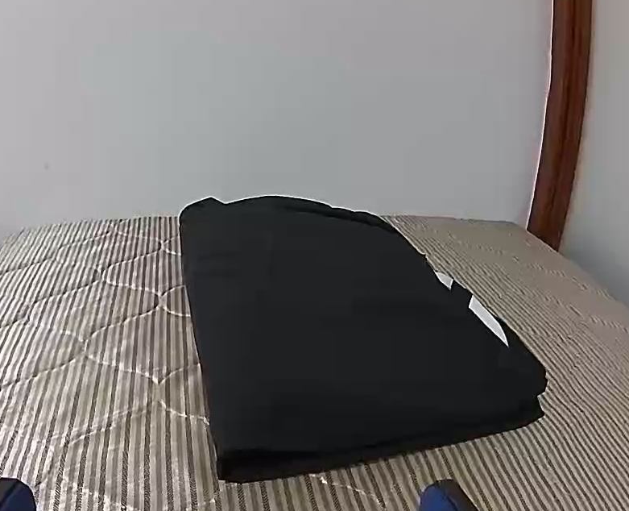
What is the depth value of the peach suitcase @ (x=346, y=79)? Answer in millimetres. Not visible
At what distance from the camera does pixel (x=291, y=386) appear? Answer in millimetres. Around 329mm
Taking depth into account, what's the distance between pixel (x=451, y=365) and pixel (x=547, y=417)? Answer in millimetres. Around 134mm
